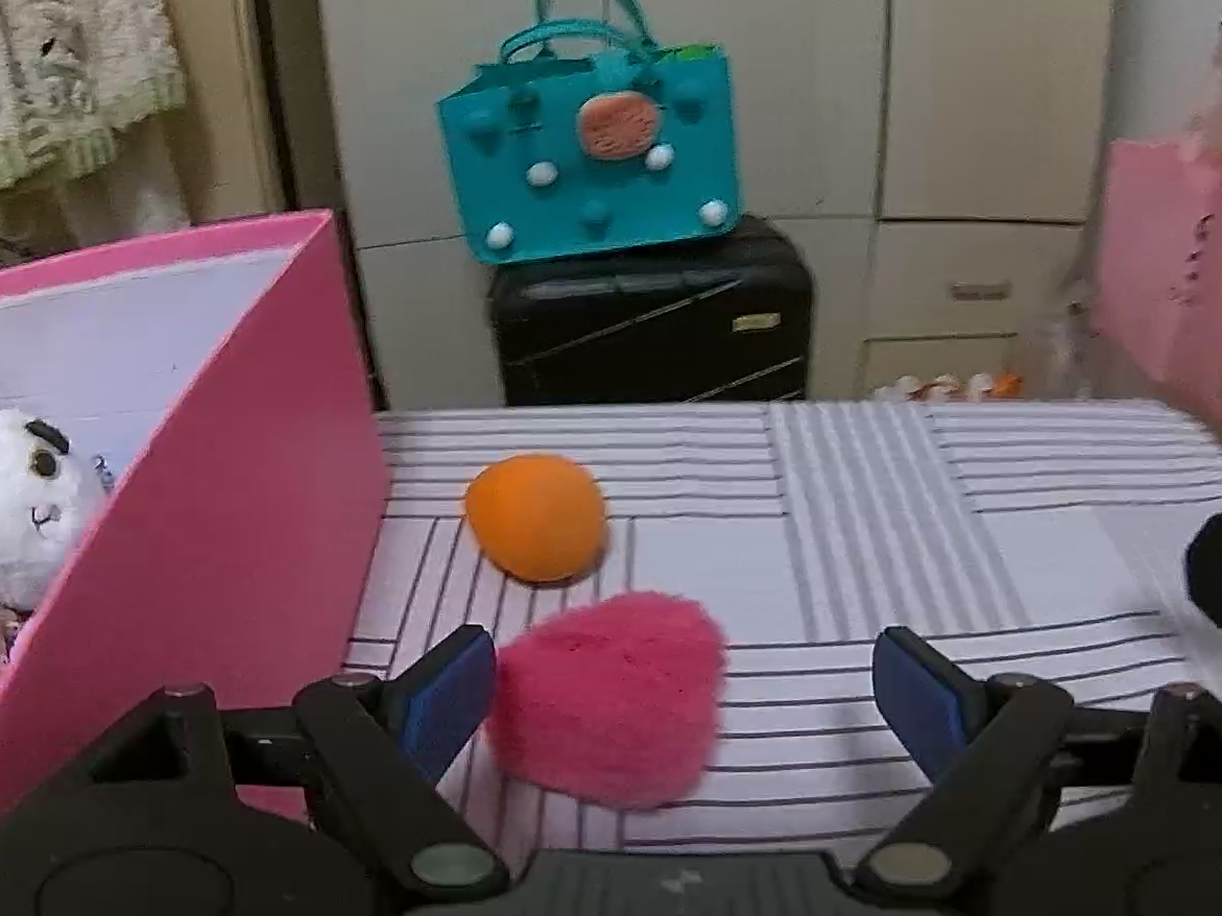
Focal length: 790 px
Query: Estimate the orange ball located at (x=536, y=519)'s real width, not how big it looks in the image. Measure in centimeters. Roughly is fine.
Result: 4 cm
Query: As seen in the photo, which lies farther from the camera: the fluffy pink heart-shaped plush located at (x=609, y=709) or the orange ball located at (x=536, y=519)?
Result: the orange ball
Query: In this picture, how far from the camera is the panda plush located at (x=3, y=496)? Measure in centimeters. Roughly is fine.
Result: 19 cm
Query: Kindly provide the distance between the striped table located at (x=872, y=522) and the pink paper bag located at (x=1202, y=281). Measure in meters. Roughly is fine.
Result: 0.68 m
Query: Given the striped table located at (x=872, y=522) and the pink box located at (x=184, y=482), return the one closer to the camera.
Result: the pink box
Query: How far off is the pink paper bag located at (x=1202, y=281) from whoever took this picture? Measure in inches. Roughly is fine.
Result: 27 in
